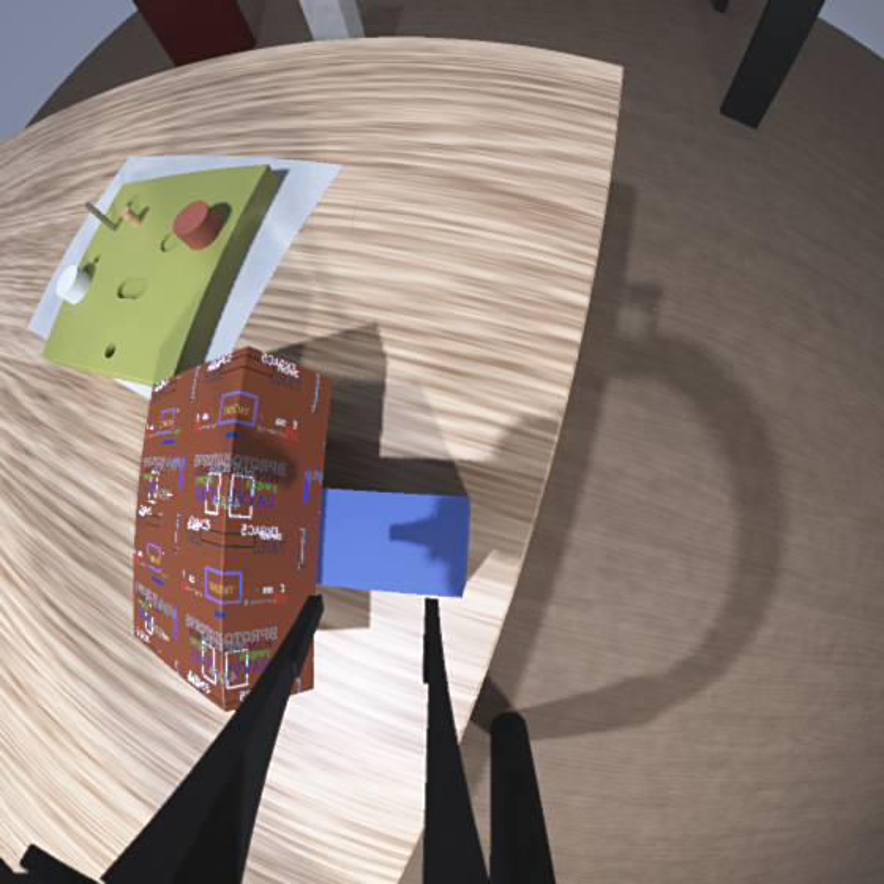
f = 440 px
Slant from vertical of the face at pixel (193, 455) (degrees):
64
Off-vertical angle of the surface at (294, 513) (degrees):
26
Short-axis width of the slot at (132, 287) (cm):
2
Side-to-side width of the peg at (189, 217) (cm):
3
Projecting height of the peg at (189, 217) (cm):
2
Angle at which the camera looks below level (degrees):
78
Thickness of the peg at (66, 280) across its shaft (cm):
3
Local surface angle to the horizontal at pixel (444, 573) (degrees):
0
